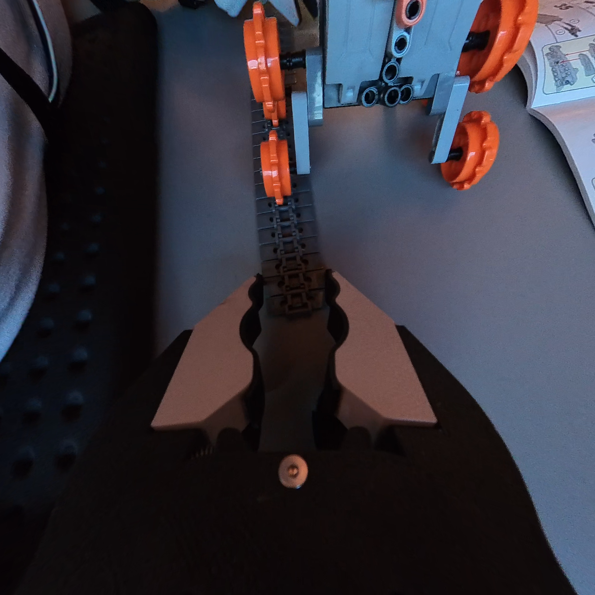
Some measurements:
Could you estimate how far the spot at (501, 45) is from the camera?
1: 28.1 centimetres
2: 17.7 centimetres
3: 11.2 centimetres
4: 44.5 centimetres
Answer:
3
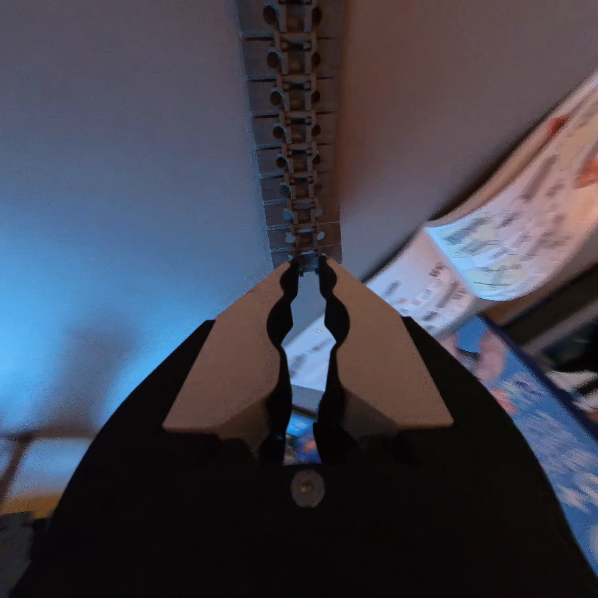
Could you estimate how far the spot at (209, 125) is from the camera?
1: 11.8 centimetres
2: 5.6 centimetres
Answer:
1
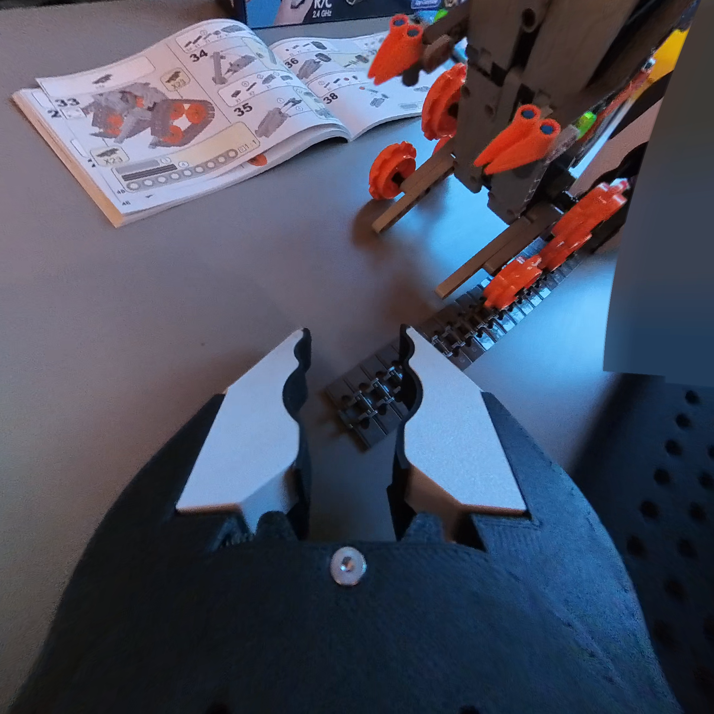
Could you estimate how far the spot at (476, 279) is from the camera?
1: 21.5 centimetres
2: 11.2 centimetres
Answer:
1
